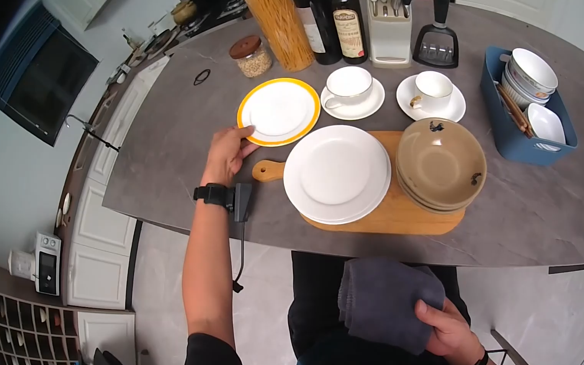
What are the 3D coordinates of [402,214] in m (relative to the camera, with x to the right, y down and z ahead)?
(0.171, 0.048, 0.335)

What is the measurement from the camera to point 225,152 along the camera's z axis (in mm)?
410

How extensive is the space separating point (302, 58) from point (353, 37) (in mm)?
150

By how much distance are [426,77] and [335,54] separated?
23.9 cm

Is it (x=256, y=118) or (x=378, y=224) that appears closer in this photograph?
(x=378, y=224)

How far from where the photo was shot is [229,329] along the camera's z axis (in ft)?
1.062

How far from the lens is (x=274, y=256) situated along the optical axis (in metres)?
1.251

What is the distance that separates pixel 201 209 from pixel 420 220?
35.0 centimetres

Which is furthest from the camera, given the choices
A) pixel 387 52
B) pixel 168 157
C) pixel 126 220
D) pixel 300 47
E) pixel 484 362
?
pixel 126 220

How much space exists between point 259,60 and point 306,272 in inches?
22.71

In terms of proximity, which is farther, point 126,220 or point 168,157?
point 126,220

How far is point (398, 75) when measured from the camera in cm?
46.9

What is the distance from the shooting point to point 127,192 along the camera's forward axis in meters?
0.659

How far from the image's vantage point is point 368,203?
0.347 meters

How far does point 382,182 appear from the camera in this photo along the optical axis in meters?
0.348

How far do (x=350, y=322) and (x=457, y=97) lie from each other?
458mm

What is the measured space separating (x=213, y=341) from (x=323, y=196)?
0.286 m

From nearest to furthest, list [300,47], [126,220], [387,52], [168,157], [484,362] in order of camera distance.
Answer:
1. [484,362]
2. [387,52]
3. [300,47]
4. [168,157]
5. [126,220]

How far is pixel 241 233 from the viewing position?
42.8cm

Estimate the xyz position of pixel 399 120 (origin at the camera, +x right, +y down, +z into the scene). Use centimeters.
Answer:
(20.9, -12.8, 42.4)

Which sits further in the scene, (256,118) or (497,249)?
(256,118)

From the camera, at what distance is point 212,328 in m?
0.295

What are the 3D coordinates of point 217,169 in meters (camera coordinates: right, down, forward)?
(-0.128, -0.024, 0.392)
